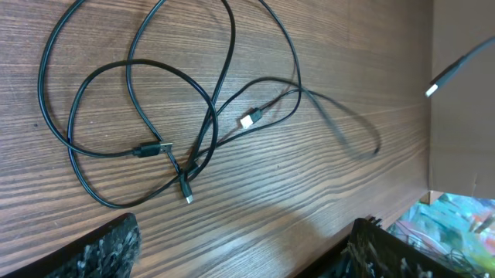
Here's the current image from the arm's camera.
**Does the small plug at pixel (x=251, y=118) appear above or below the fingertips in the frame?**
above

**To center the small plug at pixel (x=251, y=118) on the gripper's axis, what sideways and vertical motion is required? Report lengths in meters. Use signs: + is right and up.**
[0.005, -0.037]

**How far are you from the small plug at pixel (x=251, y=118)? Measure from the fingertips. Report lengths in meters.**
0.211

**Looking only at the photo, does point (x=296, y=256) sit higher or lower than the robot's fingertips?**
lower

